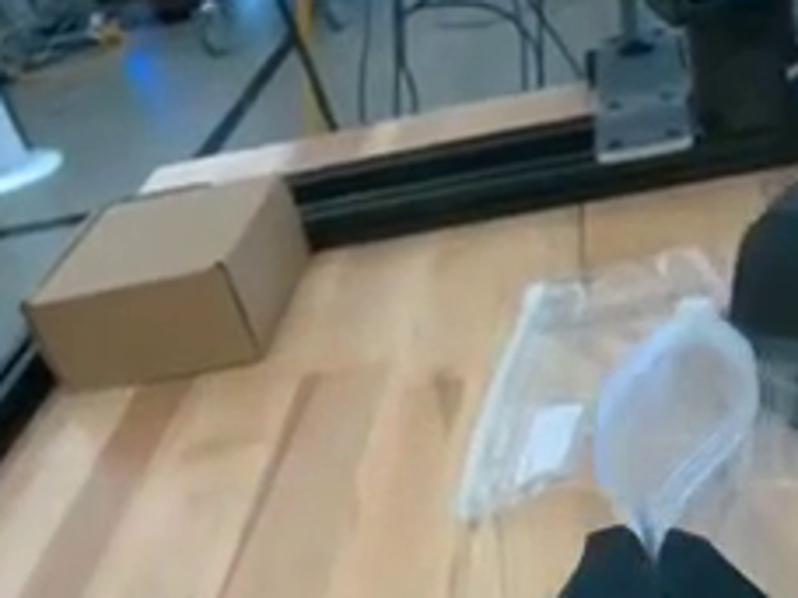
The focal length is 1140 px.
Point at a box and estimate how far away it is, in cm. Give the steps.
Location: (162, 278)
Opposite edges: (25, 311), (307, 260)
Apparent span = √((307 − 25)² + (311 − 260)²) = 287 px
Real span ≈ 13.8 cm
Distance from the camera = focal length × real span ÷ apparent span = 1140 × 13.8 ÷ 287 = 54.8 cm
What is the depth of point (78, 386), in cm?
54.6
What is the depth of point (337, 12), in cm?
369.3
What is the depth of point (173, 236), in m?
0.555
